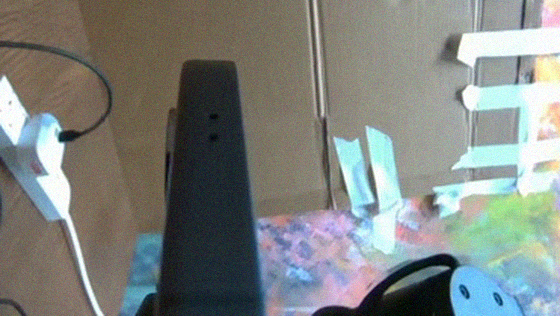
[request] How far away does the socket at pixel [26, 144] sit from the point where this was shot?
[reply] 0.481m.
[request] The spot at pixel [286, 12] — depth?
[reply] 0.943m.
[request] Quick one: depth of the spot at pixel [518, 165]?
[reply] 1.166m.
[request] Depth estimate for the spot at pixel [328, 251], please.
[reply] 1.207m.
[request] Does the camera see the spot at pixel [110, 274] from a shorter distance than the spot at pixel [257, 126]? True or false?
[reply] True.
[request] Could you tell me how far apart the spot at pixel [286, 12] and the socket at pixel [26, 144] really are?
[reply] 0.598m.
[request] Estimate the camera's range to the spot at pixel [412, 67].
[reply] 1.026m.
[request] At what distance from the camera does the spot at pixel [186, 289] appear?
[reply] 0.070m.
